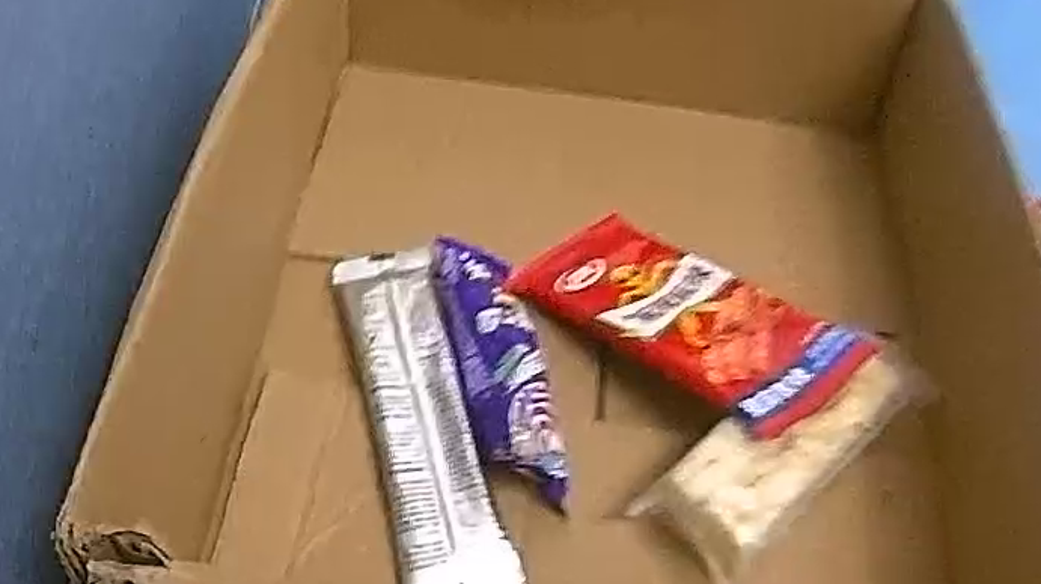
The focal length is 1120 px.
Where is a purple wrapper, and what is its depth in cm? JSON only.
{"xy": [503, 374], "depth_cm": 39.5}
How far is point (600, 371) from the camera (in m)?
0.429
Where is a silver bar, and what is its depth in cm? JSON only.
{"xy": [427, 426], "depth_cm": 39.7}
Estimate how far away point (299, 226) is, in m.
0.470
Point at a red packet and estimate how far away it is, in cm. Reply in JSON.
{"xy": [683, 309], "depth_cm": 41.3}
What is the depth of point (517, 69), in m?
0.520
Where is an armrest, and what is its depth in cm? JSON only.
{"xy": [59, 27], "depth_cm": 38.0}
